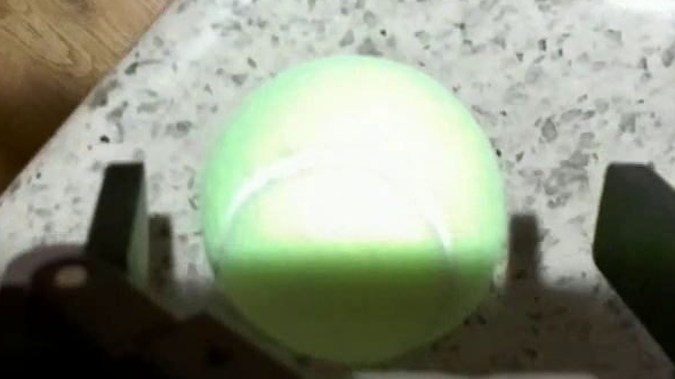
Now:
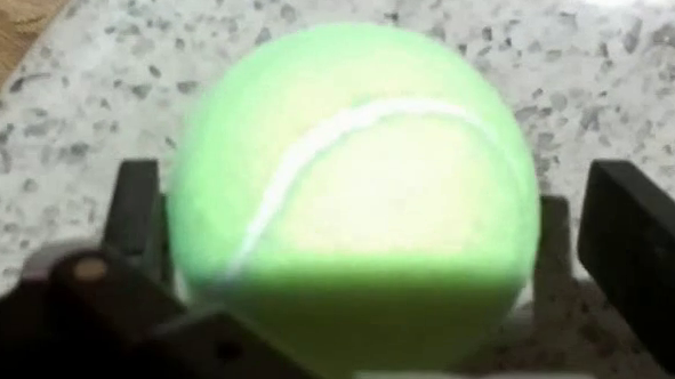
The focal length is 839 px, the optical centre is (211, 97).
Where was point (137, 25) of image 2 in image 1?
[239, 23]
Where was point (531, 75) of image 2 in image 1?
[578, 83]
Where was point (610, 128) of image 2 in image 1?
[645, 131]
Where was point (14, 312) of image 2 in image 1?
on the gripper
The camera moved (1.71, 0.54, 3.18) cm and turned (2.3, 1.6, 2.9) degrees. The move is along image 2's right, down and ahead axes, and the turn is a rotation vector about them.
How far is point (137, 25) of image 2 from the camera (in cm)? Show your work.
In image 1: (239, 23)
Lens distortion: small
Without the rotation = (239, 23) rotated by (-2.3, -1.6, -2.9) degrees = (213, 56)
Shift in x = 213 - 137 = 76 px
Pixels from centre = 213 - 211 = 2 px
Depth = (focal length * move right - pixels from centre * move ahead) / shift = (839 * 1.71 - 2 * 3.18) / 76 = (1434.69 - 6.36) / 76 = 1428.33 / 76 = 18.8 cm
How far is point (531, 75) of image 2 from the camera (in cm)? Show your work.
In image 1: (578, 83)
Lens distortion: small
Without the rotation = (578, 83) rotated by (-2.3, -1.6, -2.9) degrees = (550, 99)
Shift in y = 99 - 75 = 24 px
Pixels from centre = 99 - 97 = 2 px
Depth = (focal length * move down - pixels from centre * move ahead) / shift = (839 * 0.54 - 2 * 3.18) / 24 = (453.06 - 6.36) / 24 = 446.7 / 24 = 18.6 cm
